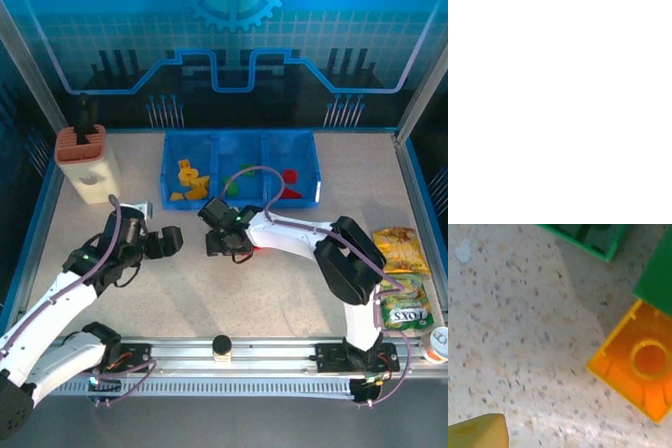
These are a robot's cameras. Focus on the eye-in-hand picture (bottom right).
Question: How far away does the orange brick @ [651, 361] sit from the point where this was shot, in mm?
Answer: I'd estimate 100 mm.

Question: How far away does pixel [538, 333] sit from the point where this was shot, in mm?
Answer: I'd estimate 131 mm.

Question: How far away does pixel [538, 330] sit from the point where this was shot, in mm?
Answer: I'd estimate 131 mm.

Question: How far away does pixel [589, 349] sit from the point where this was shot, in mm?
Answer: I'd estimate 126 mm.

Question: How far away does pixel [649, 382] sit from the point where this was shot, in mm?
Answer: I'd estimate 102 mm.

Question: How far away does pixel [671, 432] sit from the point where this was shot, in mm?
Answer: I'd estimate 124 mm.

